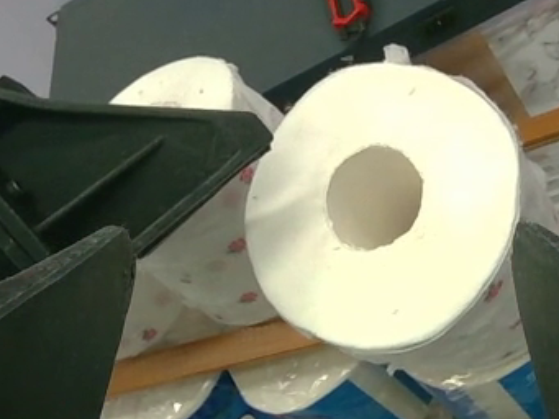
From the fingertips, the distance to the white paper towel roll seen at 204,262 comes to 0.18 m.
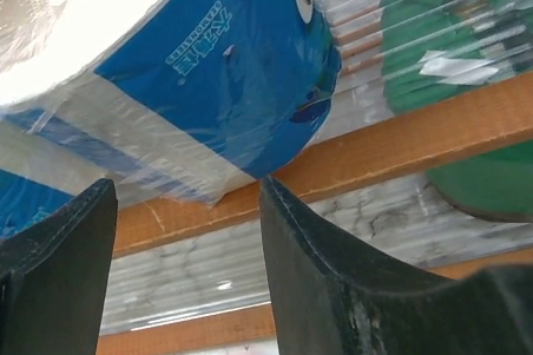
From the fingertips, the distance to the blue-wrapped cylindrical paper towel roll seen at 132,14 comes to 0.07 m.
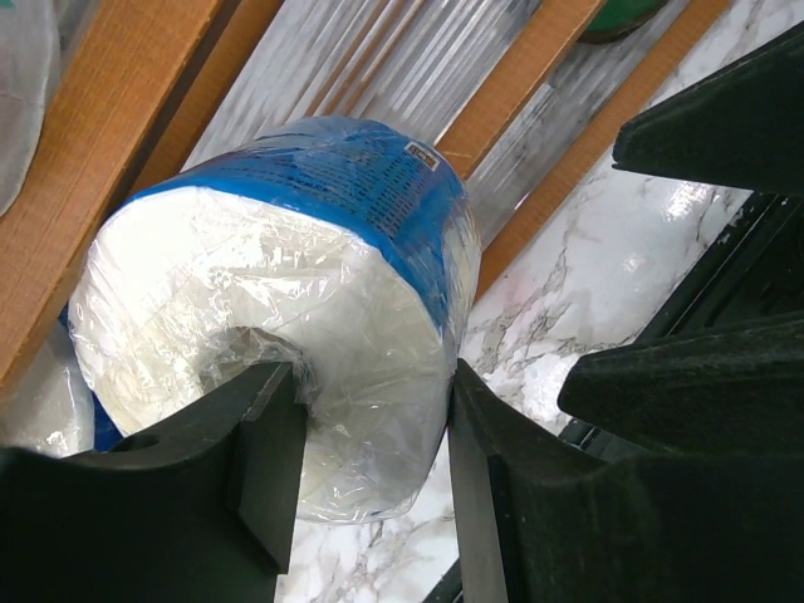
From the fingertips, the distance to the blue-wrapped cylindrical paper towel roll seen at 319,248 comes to 0.06 m.
